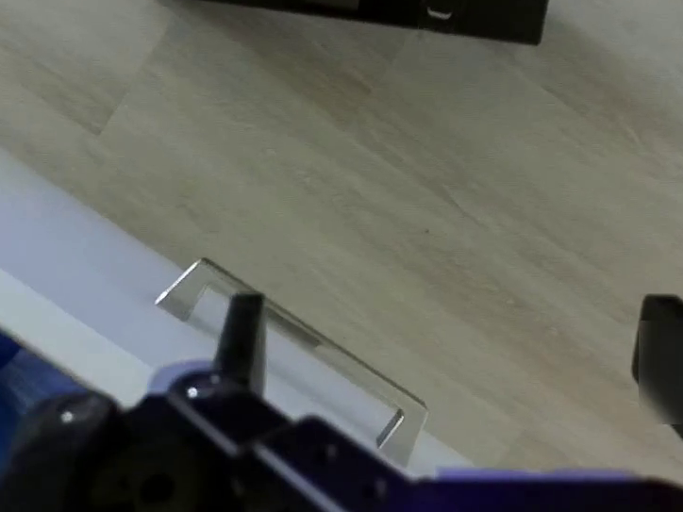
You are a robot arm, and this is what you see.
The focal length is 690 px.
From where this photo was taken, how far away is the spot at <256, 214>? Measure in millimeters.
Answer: 1069 mm
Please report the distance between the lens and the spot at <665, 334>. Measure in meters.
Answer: 0.150 m
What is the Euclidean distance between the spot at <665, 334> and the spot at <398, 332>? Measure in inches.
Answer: 37.7 in
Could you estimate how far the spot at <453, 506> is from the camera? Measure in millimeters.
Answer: 85 mm
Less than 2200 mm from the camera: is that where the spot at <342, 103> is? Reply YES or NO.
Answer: YES
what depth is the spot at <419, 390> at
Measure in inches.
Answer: 44.0 in
